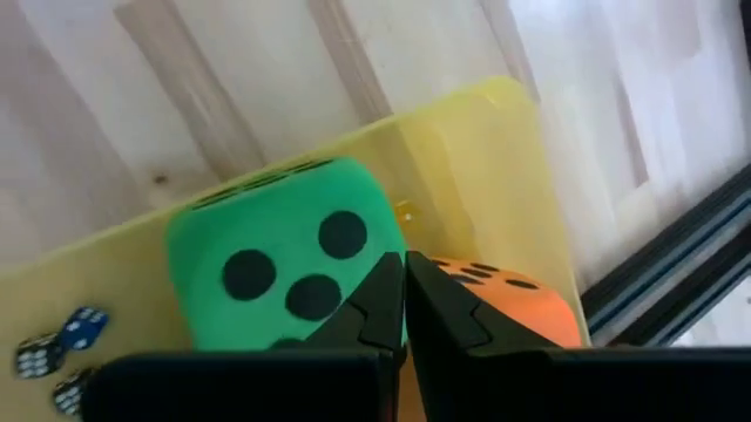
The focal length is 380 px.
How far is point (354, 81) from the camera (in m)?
0.207
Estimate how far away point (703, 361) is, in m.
0.035
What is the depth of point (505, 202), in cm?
25.1
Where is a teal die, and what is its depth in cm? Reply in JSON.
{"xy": [277, 245], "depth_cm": 12.0}
